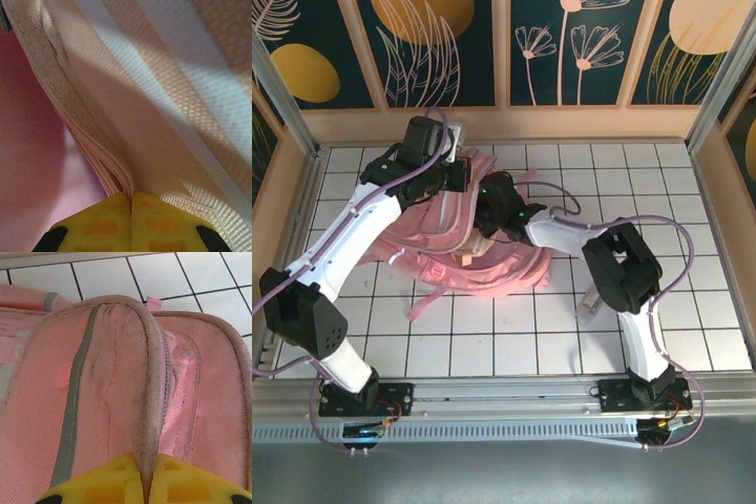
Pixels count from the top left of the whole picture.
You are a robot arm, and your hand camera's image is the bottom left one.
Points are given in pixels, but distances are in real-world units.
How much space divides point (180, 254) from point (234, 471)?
48.1 centimetres

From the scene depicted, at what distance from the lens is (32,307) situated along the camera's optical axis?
0.379 meters

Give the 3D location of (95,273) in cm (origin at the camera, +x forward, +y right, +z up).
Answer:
(43.8, -5.2, 17.8)

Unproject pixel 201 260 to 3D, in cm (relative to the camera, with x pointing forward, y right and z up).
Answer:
(49.5, 14.8, 23.1)

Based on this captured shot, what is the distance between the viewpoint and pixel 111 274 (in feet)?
1.457

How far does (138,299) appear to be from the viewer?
436mm

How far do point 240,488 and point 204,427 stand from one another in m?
0.051

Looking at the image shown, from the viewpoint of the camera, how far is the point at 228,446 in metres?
0.105

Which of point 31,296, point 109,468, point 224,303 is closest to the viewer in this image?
point 109,468

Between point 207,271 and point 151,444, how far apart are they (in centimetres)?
48.8

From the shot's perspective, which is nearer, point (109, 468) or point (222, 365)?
point (109, 468)

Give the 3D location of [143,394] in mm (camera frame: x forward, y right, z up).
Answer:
(92, 6, -6)

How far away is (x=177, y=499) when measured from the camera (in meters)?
0.071

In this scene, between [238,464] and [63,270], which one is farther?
[63,270]

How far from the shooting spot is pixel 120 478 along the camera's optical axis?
0.073 meters

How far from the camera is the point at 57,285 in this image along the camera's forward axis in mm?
417

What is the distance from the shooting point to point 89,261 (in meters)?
0.444

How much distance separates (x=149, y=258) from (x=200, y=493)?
47.4cm

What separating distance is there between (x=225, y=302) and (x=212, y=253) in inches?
4.65

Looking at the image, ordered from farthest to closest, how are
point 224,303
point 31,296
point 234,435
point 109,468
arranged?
point 224,303 → point 31,296 → point 234,435 → point 109,468

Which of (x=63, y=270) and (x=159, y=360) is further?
(x=63, y=270)

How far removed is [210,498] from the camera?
0.210 ft
